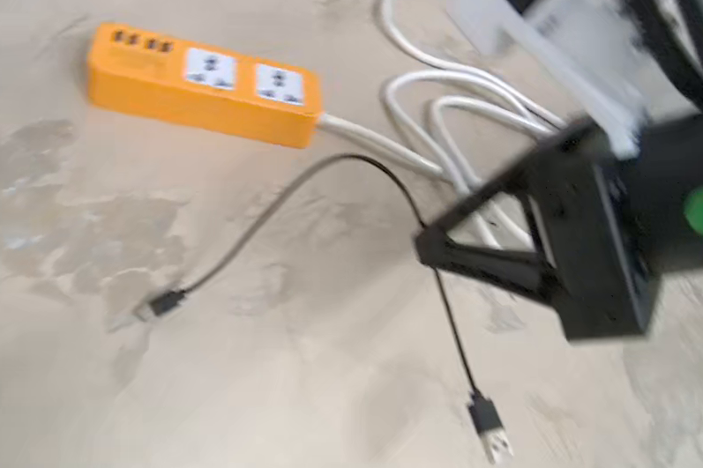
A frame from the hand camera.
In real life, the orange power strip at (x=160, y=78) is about 6.0in long.
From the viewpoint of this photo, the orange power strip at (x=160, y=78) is 15.1in away.
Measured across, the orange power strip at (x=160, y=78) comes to 2.2in.
